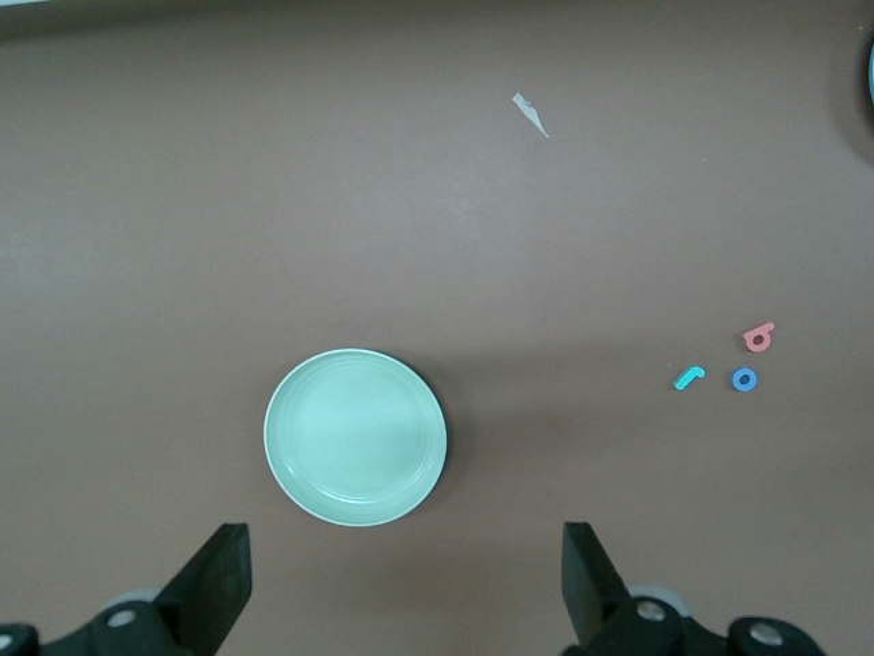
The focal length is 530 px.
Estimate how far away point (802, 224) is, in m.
0.536
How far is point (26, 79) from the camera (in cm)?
56.1
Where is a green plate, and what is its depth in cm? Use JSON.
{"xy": [353, 422], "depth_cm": 58.6}
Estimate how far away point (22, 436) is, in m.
0.616
